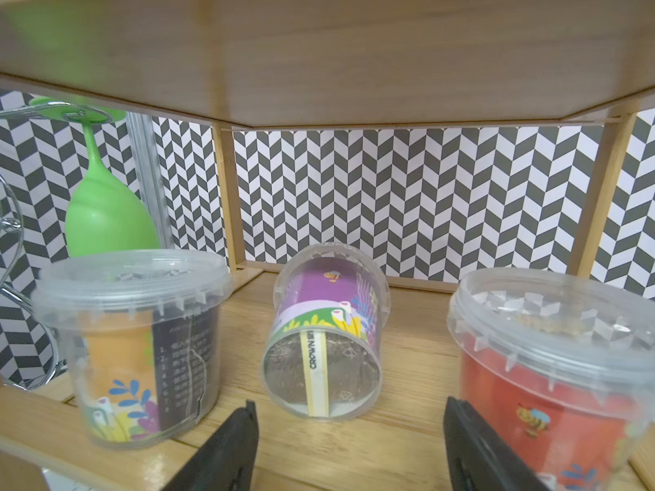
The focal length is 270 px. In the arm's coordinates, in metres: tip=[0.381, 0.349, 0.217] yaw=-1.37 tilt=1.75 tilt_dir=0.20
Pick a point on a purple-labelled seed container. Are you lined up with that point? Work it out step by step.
Purple-labelled seed container: pixel (311, 309)
Spot straight below the gripper: (338, 486)
Offset right in the picture ≈ -0.011 m
Offset up in the picture ≈ 0.031 m
Picture right, in the arm's axes = (cos(yaw), sin(yaw)) = (cos(-1.37), sin(-1.37)) = (0.199, -0.980)
Picture up, in the arm's axes = (-sin(yaw), cos(yaw)) = (0.980, 0.199)
Move = offset right * picture right + offset up * picture up = -0.011 * (0.199, -0.980) + 0.031 * (0.980, 0.199) = (0.028, 0.017) m
New position = tip + move = (0.381, 0.349) + (0.028, 0.017) = (0.409, 0.366) m
Distance to move = sqrt(0.028^2 + 0.017^2) = 0.033 m
Lined up (within 0.02 m)? 0.033 >= 0.02, so no
